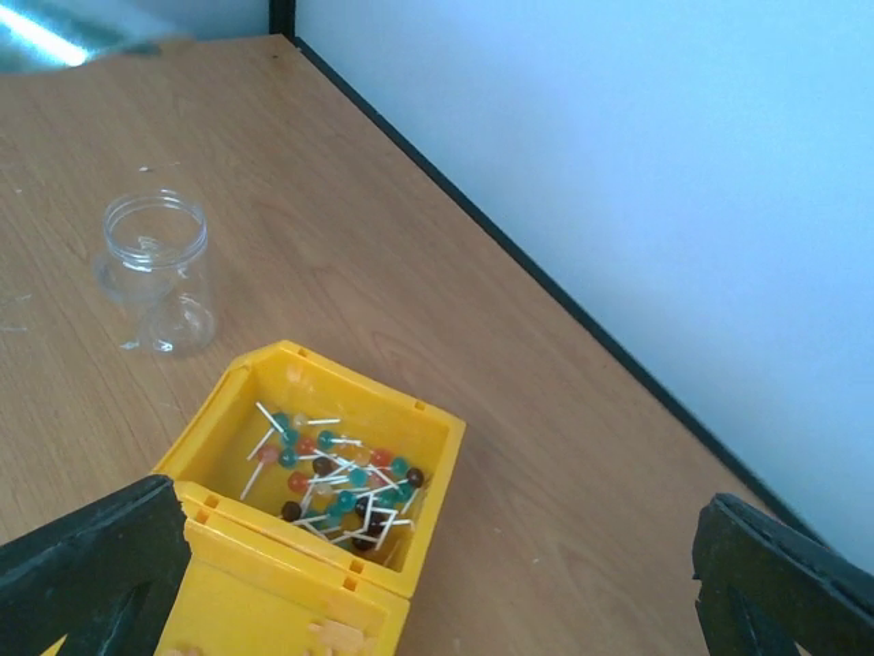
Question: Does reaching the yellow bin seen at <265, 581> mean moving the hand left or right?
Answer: left

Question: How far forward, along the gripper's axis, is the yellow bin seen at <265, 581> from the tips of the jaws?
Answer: 15.4 centimetres

